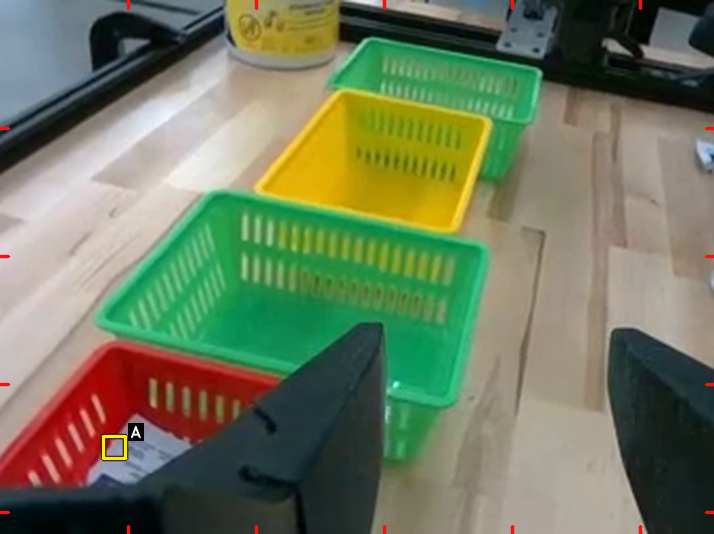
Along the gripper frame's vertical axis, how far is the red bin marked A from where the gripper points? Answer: down by 0.113 m
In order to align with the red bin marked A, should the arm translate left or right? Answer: left
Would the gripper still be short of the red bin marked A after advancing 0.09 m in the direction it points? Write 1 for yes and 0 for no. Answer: 1
